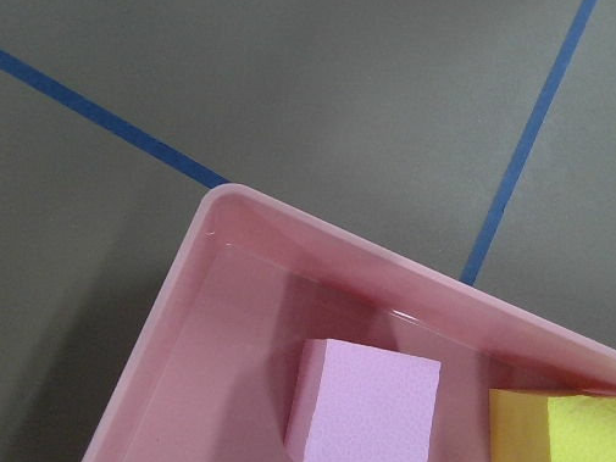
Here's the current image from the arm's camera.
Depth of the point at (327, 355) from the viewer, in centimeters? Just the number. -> 27.2
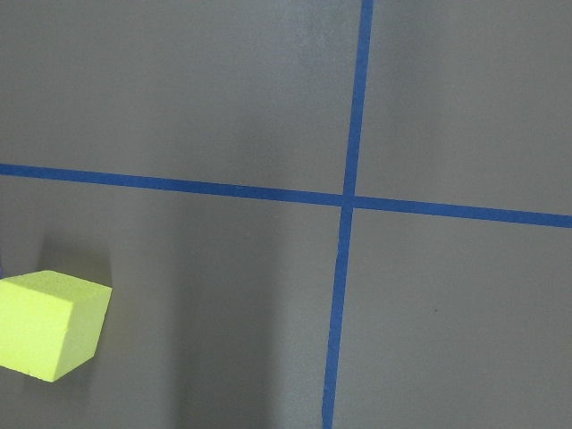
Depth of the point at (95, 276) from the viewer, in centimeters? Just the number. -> 36.2
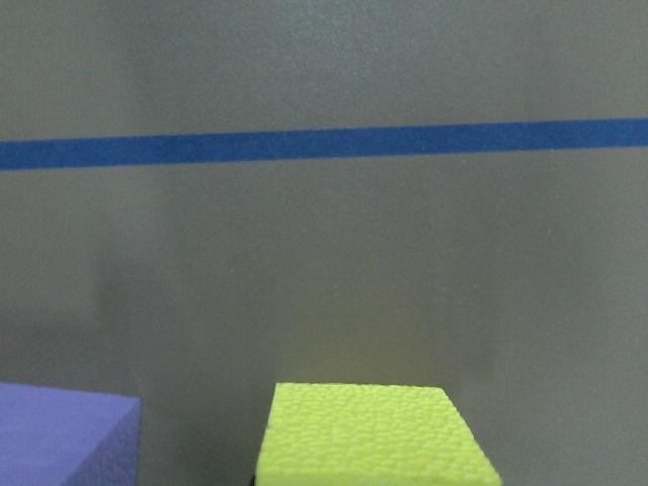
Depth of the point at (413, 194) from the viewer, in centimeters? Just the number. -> 16.7
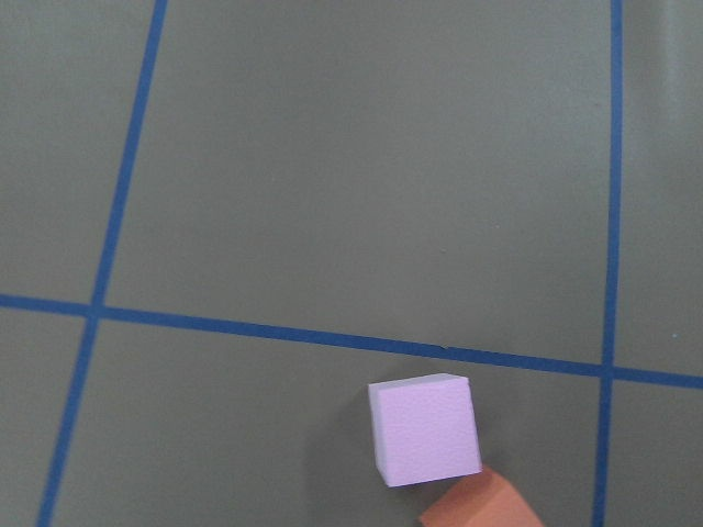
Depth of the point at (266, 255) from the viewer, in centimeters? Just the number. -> 39.9
